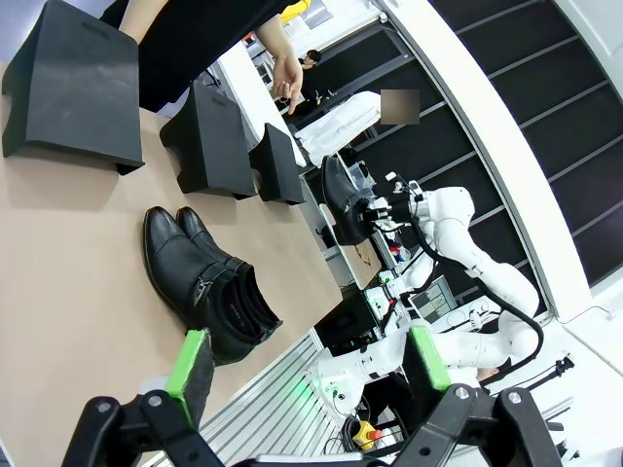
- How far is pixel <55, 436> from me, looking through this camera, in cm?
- Looks like 24.3 cm.
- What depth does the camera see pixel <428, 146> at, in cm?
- Pixel <428, 146> sits about 470.3 cm away.
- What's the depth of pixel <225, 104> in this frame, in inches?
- Close to 31.1 in.
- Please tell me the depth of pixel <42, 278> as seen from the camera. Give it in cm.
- Its depth is about 31.8 cm.
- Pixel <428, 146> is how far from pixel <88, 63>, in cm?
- My estimate is 486.2 cm.
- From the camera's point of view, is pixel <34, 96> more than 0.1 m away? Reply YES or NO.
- YES
